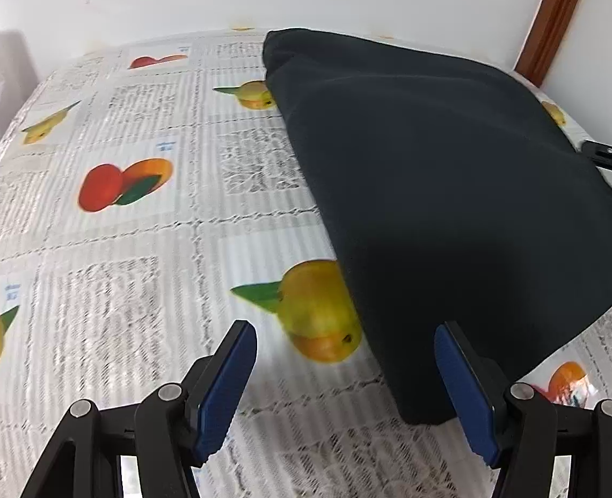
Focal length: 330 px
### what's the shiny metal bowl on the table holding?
no bowl there, just dark folded fabric

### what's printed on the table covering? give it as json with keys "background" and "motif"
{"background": "rows of printed text", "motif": "fruit with green leaves"}

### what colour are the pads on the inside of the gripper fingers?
the pads are dark blue.

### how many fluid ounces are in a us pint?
16 fluid ounces

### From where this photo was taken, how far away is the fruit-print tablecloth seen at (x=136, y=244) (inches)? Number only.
7.4

